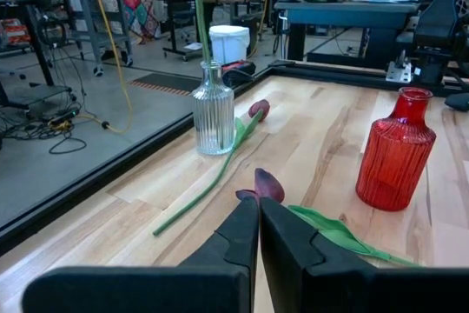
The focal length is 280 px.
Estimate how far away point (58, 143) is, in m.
2.289
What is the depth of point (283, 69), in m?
0.756
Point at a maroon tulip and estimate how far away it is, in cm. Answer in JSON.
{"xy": [261, 104], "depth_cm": 50.4}
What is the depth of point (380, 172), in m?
0.299
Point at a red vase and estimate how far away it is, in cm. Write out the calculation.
Pixel: (400, 142)
Opposite edges: (374, 206), (420, 88)
Size in the image = sqrt((420 - 374)^2 + (206 - 88)^2) = 127 px
True size ≈ 13.0 cm
Distance from the camera = focal length * true size / size in the image = 280 * 13.0 / 127 = 28.7 cm
